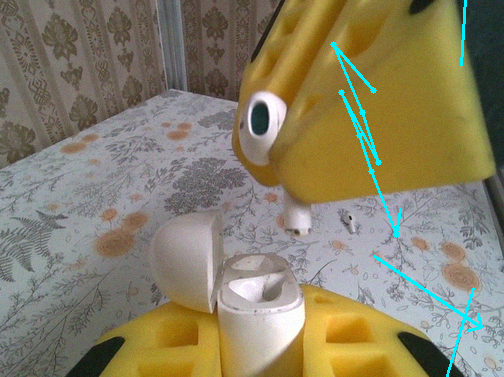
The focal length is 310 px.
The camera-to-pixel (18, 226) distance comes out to 37.7 cm.
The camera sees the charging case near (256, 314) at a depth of 6.1 cm.
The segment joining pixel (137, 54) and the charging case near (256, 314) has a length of 76.9 cm.
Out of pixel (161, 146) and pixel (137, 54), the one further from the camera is pixel (137, 54).
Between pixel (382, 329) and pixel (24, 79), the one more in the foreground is pixel (382, 329).
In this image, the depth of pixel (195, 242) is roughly 6.5 cm.
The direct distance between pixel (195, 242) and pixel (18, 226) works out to 42.1 cm.
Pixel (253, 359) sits 6.2 cm from the camera.
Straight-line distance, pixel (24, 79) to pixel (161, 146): 23.6 cm.
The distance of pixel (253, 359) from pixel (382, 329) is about 2.7 cm.
